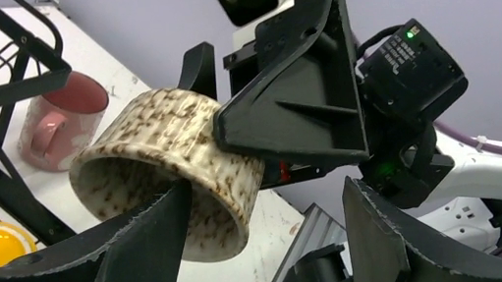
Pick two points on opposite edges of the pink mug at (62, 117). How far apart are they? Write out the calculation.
Physical size: about 14.0 cm
Endpoints: (38, 167), (84, 74)
Size in pixels = sqrt((84 - 38)^2 + (167 - 74)^2) = 104 px
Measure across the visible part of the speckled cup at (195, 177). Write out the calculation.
Physical size: about 6.3 cm
Endpoints: (102, 134), (253, 205)
Size in pixels = sqrt((253 - 102)^2 + (205 - 134)^2) = 167 px
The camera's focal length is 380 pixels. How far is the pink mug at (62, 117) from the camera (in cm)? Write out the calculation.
Depth = focal length * physical size / size in pixels = 380 * 14.0 / 104 = 51.2 cm
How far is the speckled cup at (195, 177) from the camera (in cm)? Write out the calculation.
Depth = focal length * physical size / size in pixels = 380 * 6.3 / 167 = 14.3 cm
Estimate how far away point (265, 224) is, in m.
0.72
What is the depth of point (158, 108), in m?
0.14
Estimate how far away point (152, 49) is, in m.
0.84
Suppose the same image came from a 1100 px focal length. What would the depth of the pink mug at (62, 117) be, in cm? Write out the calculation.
Depth = focal length * physical size / size in pixels = 1100 * 14.0 / 104 = 148.1 cm
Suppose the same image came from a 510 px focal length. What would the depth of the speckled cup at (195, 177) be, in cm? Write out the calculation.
Depth = focal length * physical size / size in pixels = 510 * 6.3 / 167 = 19.2 cm
